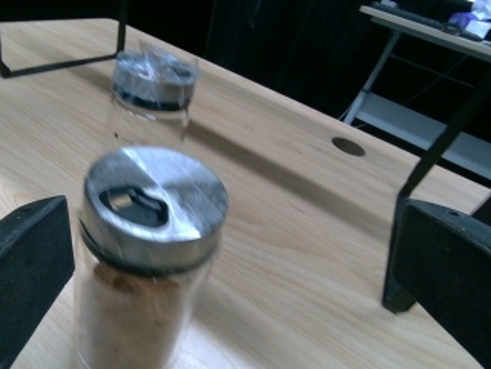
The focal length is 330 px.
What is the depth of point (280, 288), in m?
0.238
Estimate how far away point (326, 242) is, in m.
0.289
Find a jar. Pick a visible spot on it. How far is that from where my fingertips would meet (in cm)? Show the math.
Where the fingertips would meet: pixel (228, 210), depth: about 11.2 cm
Jar: pixel (154, 79), depth: about 20.4 cm
Forward = object depth - fingertip depth = 20.4 - 11.2 = 9.2 cm
Right of the fingertips: about -3.8 cm
Down from the fingertips: about -7.3 cm
Distance = sqrt(forward^2 + right^2 + down^2) = sqrt(9.2^2 + (-3.8)^2 + (-7.3)^2) = 12.3 cm
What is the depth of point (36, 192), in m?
0.255
